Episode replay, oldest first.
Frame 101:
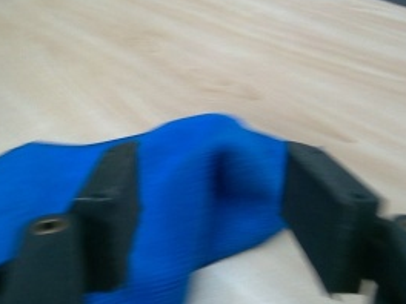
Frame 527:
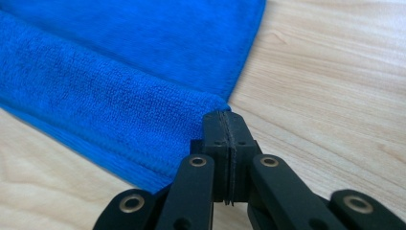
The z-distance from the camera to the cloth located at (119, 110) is 11.8 cm.
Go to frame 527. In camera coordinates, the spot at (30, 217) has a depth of 11.4 cm.
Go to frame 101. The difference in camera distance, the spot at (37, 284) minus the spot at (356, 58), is -23.2 cm.
